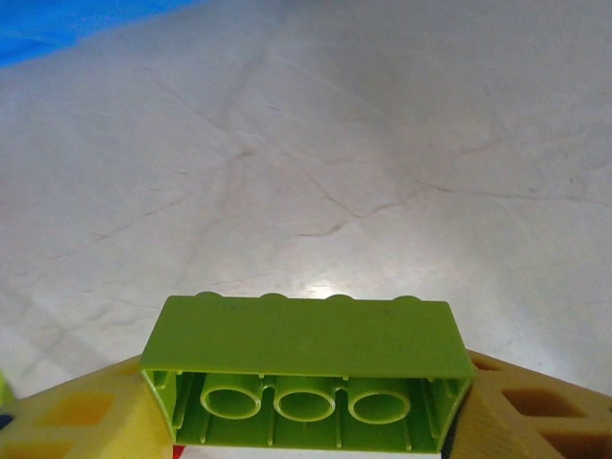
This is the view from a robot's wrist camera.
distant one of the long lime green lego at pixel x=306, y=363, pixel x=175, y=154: Pixel x=175, y=154.
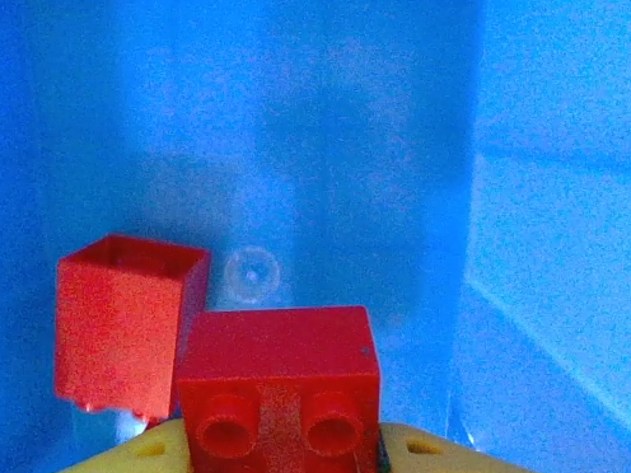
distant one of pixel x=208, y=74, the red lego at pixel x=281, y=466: Pixel x=208, y=74.
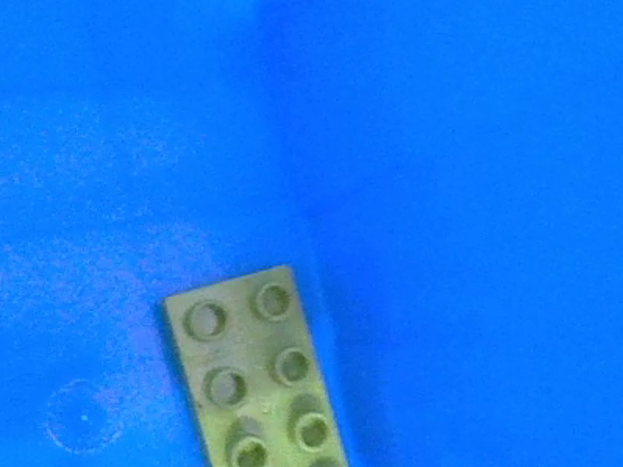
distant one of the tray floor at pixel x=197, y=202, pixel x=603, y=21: The tray floor at pixel x=197, y=202.
